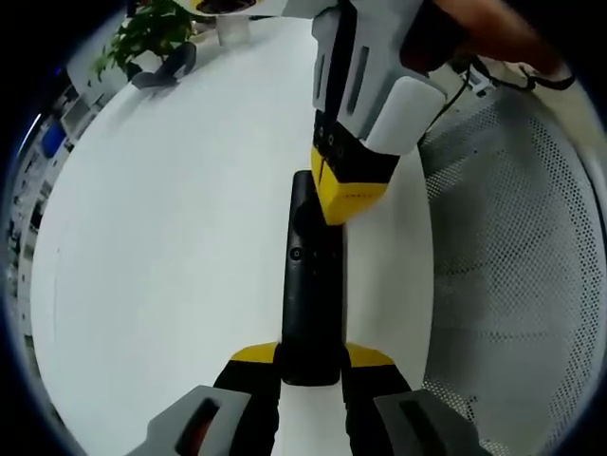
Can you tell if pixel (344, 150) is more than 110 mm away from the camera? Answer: no
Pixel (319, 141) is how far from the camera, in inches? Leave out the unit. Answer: 4.1
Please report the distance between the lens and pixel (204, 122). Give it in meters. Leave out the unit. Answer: 0.192
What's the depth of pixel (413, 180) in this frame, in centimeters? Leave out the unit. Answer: 16.6
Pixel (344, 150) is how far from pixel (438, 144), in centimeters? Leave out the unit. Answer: 16.4
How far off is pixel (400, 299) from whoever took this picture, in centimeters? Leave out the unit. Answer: 13.4
